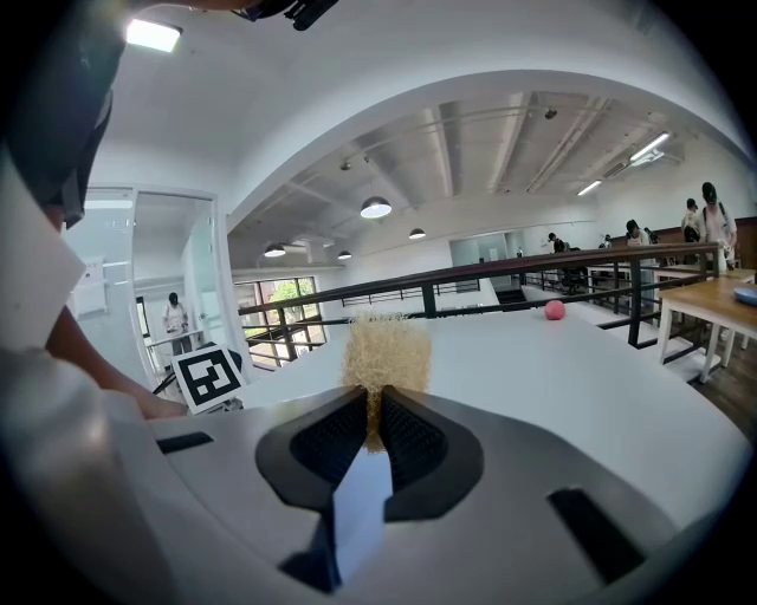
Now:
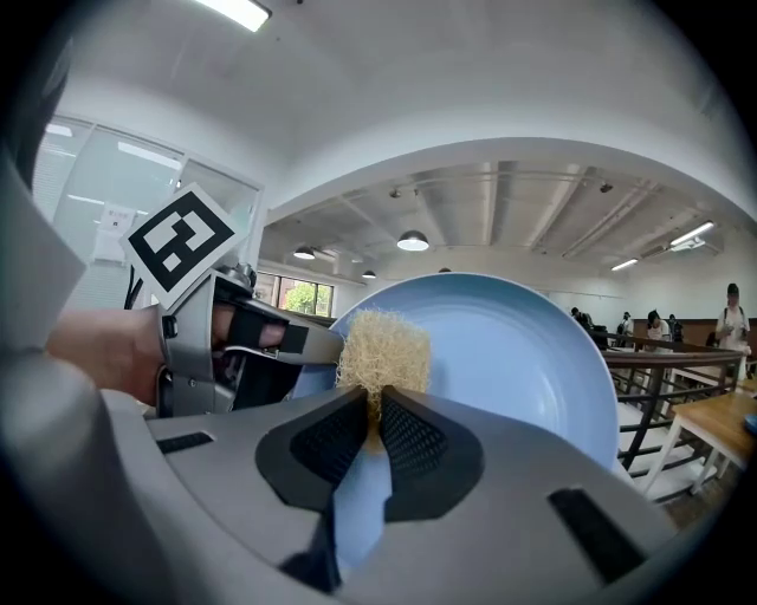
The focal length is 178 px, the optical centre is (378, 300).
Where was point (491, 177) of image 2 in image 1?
[436, 127]
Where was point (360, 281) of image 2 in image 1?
[337, 264]
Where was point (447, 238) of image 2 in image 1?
[410, 198]
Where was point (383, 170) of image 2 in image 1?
[324, 144]
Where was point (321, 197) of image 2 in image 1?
[273, 187]
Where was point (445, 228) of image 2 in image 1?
[405, 189]
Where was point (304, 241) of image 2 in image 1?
[271, 239]
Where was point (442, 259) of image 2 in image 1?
[411, 221]
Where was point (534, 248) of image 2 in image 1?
[497, 189]
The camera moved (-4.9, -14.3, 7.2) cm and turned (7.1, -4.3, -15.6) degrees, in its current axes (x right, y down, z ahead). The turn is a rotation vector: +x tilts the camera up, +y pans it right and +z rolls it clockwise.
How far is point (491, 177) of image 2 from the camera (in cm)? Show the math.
Match in image 1: (436, 127)
Lens distortion: too large to triangulate
Estimated depth ≈ 262.2 cm
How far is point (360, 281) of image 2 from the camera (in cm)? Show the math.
Match in image 1: (337, 264)
Lens distortion: small
Without the rotation = (337, 264) rotated by (-7.1, 4.3, 15.6) degrees = (359, 279)
Parallax in y = 279 − 281 = -2 px, too small to triangulate
Estimated depth ≈ 696.7 cm
